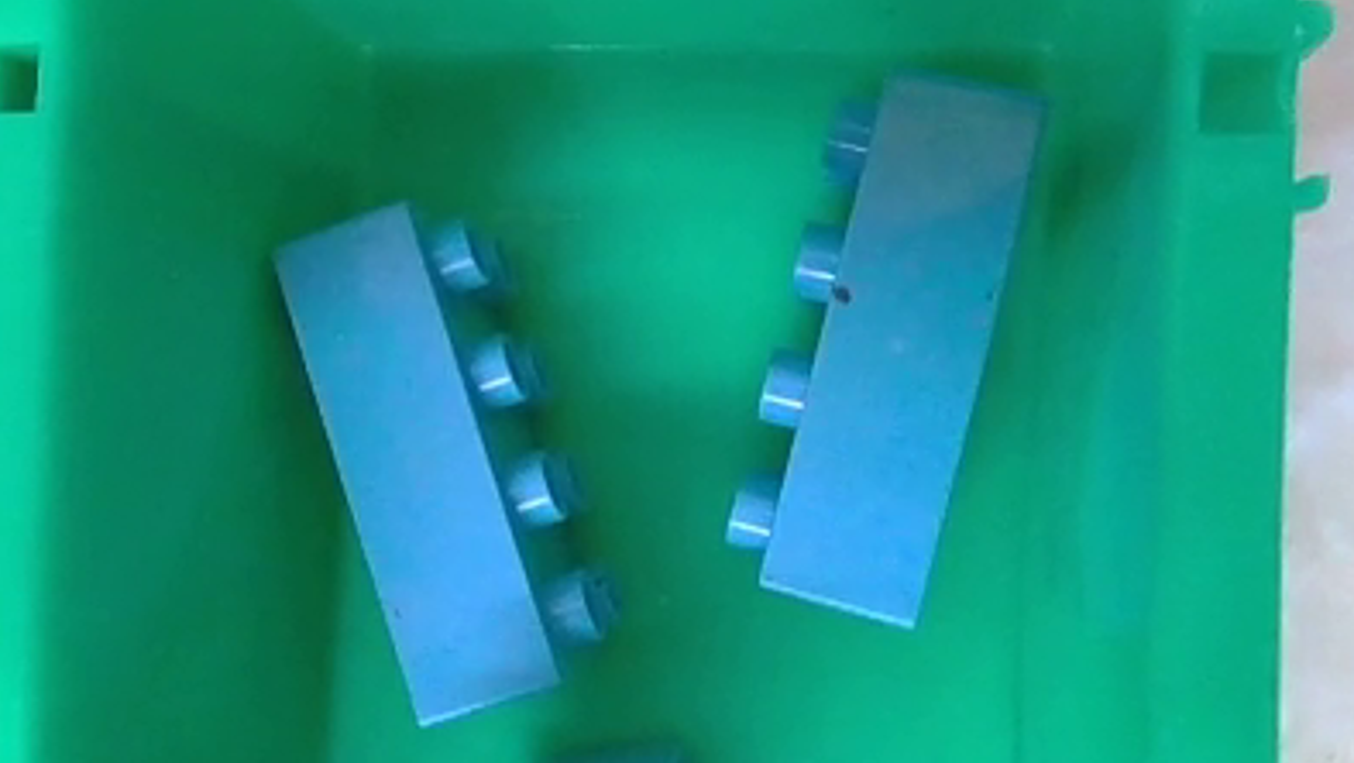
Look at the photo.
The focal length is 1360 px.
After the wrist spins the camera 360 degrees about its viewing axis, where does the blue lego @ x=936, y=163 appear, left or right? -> right
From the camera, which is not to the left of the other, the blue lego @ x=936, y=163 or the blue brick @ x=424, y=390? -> the blue lego
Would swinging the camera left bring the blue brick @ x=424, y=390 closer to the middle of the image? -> yes
